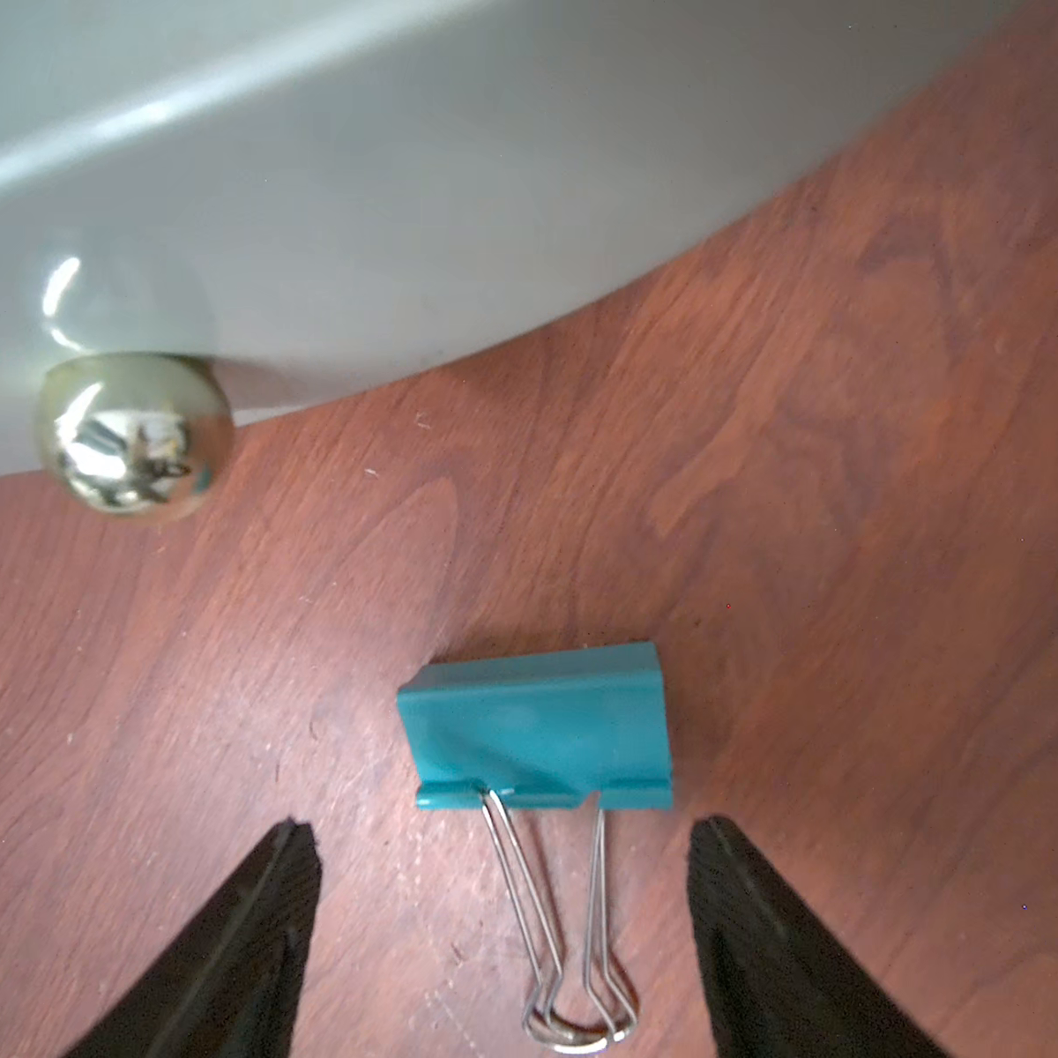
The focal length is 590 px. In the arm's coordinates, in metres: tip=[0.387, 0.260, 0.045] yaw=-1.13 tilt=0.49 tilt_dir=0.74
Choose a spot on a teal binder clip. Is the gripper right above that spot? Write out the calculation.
Teal binder clip: at (547, 729)
Going straight down, the gripper lands at: (529, 798)
Error right in the image ≈ 0.003 m
Error up in the image ≈ 0.014 m
Image right, in the arm's axes = (cos(yaw), sin(yaw)) = (cos(-1.13), sin(-1.13)) = (0.427, -0.904)
Image up, in the arm's axes = (-sin(yaw), cos(yaw)) = (0.904, 0.427)
Move = error right × image right + error up × image up = 0.003 × (0.427, -0.904) + 0.014 × (0.904, 0.427) = (0.014, 0.003) m
Target = tip + move = (0.387, 0.260) + (0.014, 0.003) = (0.401, 0.263) m
Length of the move = √(0.014² + 0.003²) = 0.014 m
Lined up (within 0.02 m)? 0.014 < 0.02, so yes
